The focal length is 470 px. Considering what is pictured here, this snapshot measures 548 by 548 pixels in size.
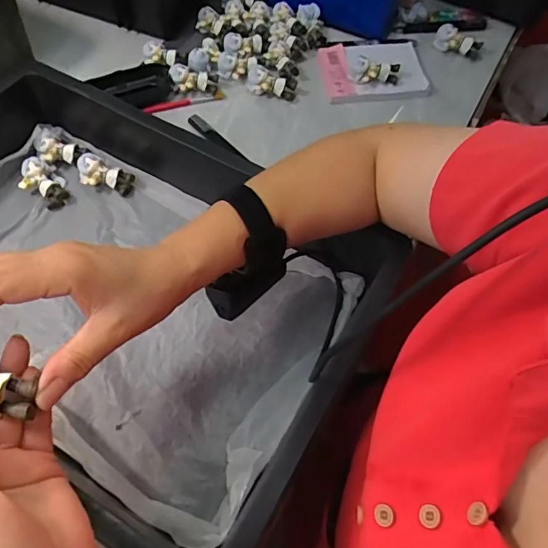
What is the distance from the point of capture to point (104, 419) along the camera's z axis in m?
0.388

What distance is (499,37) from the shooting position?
23.15 inches

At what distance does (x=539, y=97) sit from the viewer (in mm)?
953

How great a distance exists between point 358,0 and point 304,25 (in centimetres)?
7.1

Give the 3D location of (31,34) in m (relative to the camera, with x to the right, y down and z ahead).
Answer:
(-0.322, -0.318, 0.617)

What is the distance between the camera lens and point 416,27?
1.949 feet

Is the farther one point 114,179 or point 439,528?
point 114,179

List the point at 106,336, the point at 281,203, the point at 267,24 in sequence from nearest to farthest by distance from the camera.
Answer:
the point at 106,336
the point at 281,203
the point at 267,24

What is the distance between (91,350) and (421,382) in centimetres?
18.9

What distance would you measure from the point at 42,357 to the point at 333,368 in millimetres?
258

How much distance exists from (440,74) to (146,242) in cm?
40.6

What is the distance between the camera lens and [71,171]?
52.0cm

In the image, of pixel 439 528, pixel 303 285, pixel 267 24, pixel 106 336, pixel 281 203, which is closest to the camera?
pixel 439 528

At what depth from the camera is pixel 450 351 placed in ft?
0.840

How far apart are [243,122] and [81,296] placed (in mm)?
362

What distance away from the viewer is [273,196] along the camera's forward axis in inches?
14.05

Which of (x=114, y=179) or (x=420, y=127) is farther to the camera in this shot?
(x=114, y=179)

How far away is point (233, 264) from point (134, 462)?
182 mm

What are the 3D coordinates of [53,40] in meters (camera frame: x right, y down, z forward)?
(-0.295, -0.313, 0.622)

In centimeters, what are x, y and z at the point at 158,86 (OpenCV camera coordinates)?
(-14.4, -23.3, 57.8)

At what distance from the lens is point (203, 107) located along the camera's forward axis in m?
0.575

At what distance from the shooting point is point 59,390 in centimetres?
25.1

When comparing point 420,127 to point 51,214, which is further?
point 51,214
